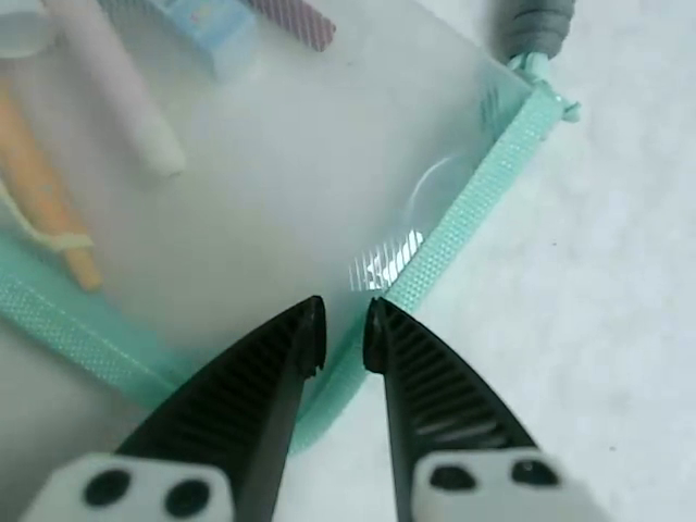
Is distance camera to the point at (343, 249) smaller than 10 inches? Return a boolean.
true

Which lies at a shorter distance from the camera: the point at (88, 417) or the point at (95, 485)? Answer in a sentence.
It's the point at (95, 485).

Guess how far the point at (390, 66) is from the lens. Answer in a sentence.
The depth is 6 inches.

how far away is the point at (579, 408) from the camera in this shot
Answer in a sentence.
Its depth is about 6 inches.

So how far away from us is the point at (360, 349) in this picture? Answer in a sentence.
Its depth is about 5 inches.

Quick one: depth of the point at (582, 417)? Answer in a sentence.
That's 6 inches.

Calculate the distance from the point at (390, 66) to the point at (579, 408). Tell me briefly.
Best guess: 5 inches.

